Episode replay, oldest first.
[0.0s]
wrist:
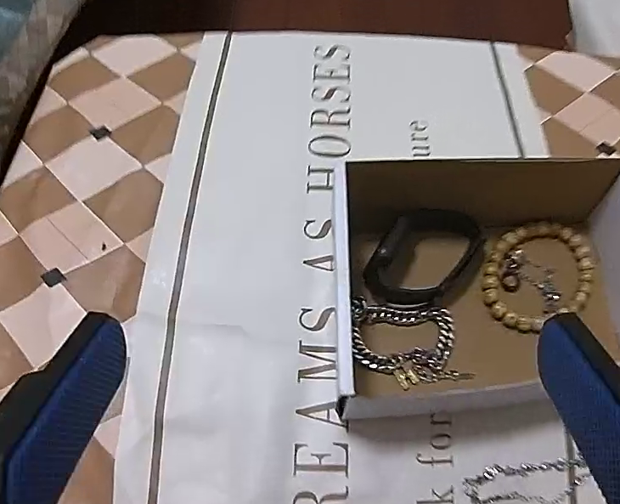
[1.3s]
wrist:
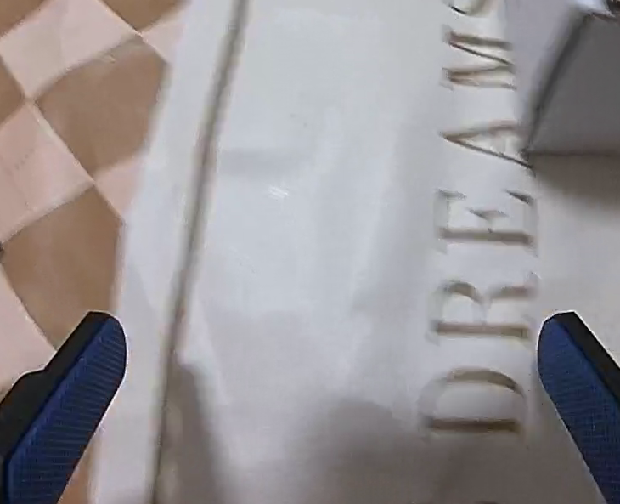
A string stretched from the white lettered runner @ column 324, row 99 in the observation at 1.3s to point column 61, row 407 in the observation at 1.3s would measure 4.7 inches.
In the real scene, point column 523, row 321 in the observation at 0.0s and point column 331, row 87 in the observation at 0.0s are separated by 8.6 inches, point to point.
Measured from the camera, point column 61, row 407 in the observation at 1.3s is 3.4 inches away.
